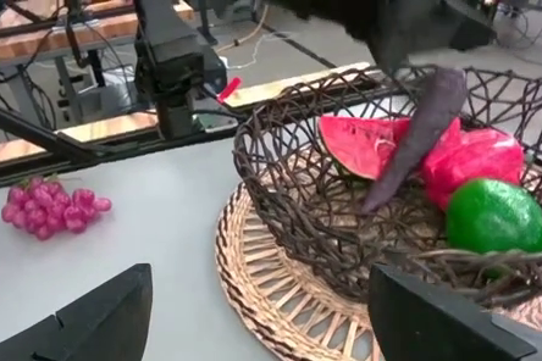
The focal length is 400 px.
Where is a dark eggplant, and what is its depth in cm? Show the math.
Pixel: (414, 126)
Endpoints: (391, 198), (455, 69)
Span in pixels = sqrt((455 - 391)^2 + (198 - 69)^2) = 144 px
Actual span ≈ 13.3 cm
Depth = focal length * actual span / span in pixels = 400 * 13.3 / 144 = 36.9 cm
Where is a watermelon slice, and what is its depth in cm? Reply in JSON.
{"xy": [369, 144], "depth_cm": 40.8}
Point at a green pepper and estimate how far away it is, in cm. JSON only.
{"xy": [497, 216], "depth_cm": 29.1}
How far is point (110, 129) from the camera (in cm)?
65.5
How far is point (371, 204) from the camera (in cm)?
40.6
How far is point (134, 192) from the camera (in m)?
0.499
